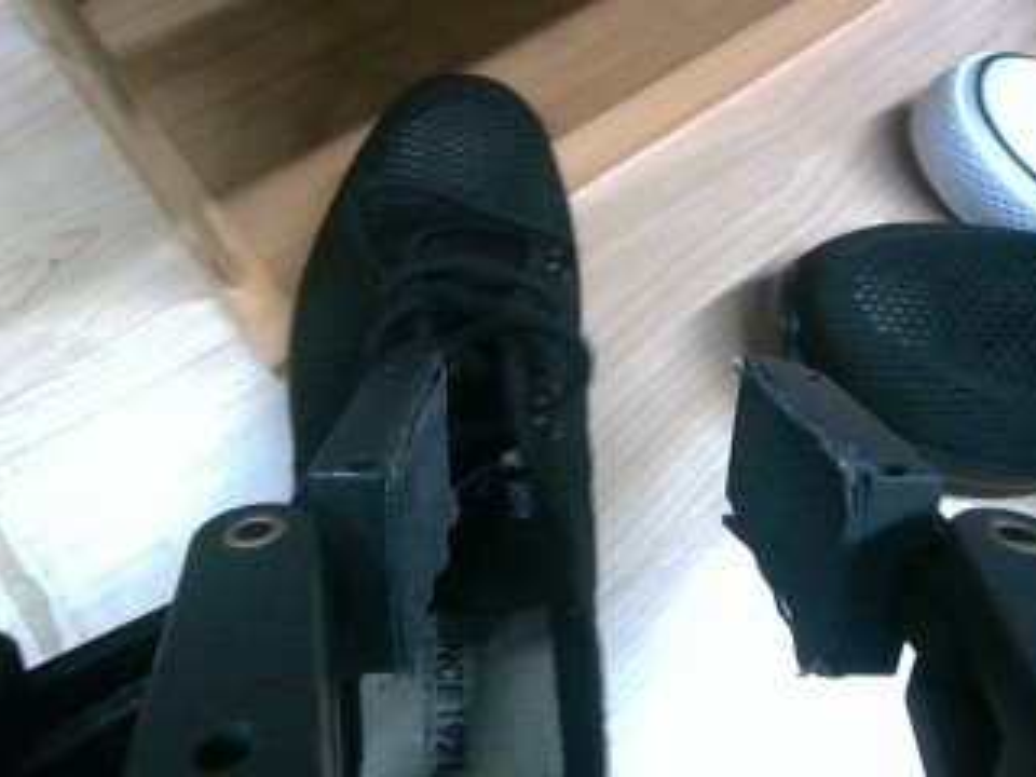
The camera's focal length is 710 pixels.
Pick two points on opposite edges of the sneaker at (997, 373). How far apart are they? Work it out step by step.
Actual size ≈ 9.2 cm
Opposite edges: (994, 495), (1001, 229)
Size in the image = sqrt((1001 - 994)^2 + (495 - 229)^2) = 266 px
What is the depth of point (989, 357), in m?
0.220
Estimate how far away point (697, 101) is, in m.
0.314
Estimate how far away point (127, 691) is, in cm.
6.7
